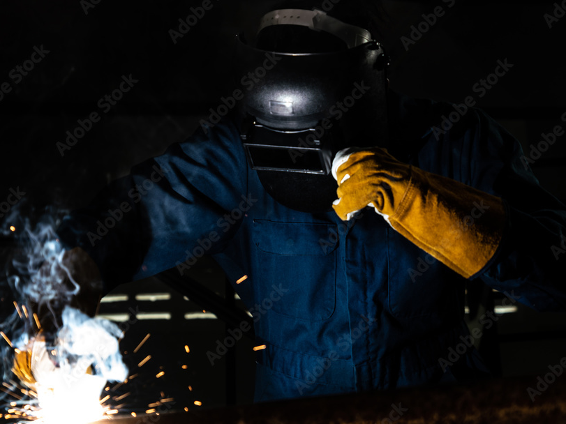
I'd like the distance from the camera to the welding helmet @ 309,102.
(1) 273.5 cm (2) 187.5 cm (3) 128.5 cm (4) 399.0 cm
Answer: (3)
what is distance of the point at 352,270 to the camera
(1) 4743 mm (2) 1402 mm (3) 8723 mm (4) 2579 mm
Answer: (2)
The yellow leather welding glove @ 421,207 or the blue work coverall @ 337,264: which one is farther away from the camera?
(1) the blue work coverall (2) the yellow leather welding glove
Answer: (1)
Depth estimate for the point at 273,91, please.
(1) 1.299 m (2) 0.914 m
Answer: (1)
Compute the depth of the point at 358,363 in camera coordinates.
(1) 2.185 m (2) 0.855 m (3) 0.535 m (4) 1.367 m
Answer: (4)
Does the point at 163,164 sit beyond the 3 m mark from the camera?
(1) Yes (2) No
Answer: (2)
